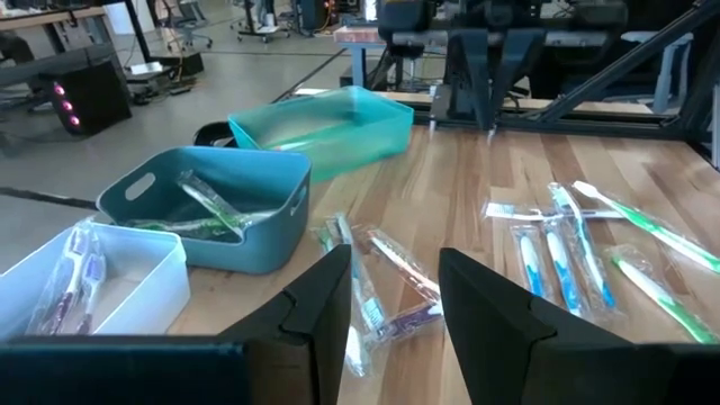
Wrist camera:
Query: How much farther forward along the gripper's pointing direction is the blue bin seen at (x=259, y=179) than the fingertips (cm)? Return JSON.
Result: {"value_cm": 35.0}
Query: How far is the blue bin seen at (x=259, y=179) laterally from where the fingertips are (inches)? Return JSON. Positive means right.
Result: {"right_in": -5.6}
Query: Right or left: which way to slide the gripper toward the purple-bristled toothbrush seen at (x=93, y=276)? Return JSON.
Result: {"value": "left"}
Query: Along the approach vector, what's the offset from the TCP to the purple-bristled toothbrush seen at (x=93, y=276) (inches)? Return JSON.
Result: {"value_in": 8.1}
